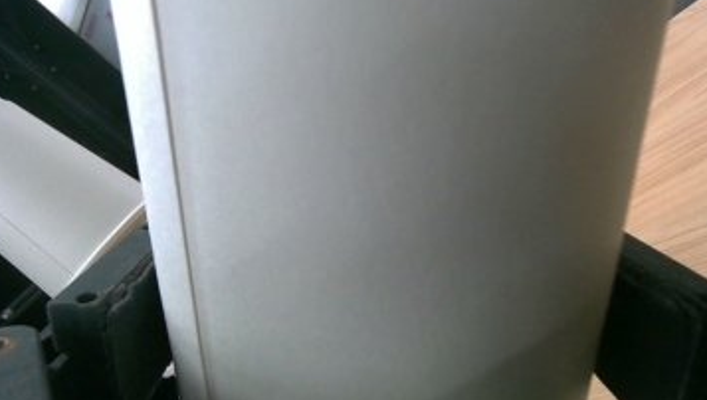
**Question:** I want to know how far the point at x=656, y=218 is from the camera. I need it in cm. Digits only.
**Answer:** 26.8

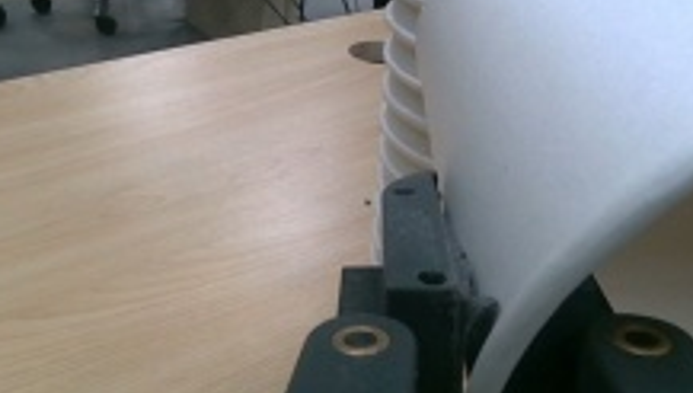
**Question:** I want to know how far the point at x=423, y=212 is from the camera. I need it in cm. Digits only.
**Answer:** 9.8

